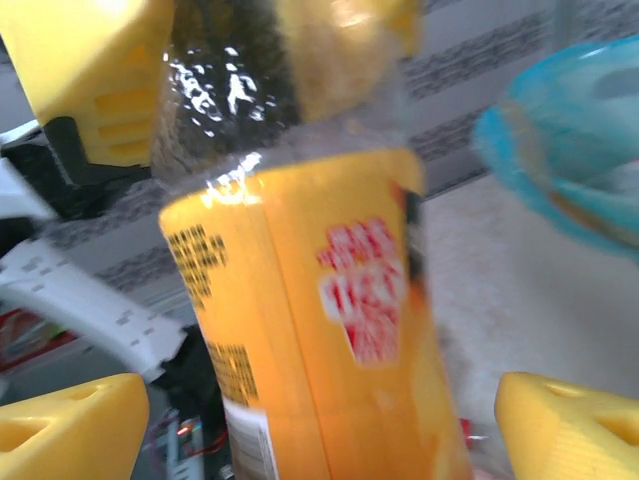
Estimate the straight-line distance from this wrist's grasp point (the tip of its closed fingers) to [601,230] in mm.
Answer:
228

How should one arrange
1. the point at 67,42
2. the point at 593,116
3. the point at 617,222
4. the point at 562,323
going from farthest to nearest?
1. the point at 593,116
2. the point at 562,323
3. the point at 617,222
4. the point at 67,42

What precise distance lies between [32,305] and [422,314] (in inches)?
17.90

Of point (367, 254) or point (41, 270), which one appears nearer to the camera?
point (367, 254)

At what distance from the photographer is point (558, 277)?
1.006 feet

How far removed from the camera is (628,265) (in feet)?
0.811

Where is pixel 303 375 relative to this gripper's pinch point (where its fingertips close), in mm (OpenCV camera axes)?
(-4, -11, -21)

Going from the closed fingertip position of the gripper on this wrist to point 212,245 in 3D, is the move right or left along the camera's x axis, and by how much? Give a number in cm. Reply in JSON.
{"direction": "left", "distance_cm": 2.0}

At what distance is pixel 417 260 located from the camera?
7.7cm

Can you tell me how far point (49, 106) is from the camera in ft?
0.230

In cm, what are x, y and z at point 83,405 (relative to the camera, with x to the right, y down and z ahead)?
(-4.5, 3.0, 7.3)

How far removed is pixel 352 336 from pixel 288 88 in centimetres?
4.5

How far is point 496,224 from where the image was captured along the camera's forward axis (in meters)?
0.658

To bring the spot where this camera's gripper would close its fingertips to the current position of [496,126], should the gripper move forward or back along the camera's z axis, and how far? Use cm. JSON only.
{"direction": "forward", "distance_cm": 21.3}

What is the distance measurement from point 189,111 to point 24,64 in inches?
1.13

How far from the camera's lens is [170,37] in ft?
0.214

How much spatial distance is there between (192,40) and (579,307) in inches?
13.42

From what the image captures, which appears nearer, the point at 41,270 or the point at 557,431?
the point at 557,431

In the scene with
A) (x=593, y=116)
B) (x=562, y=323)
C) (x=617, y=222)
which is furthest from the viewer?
(x=593, y=116)

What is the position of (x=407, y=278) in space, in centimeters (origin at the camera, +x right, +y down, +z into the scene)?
(1.7, 0.7, 7.5)

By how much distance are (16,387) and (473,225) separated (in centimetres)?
87.1

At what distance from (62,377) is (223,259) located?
2.628 feet

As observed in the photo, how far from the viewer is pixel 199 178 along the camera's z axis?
0.237ft

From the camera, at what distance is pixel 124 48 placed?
0.063m

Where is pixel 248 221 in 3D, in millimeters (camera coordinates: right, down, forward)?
(-12, -4, 67)

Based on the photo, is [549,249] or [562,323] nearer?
[549,249]

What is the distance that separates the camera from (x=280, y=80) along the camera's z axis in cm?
6.8
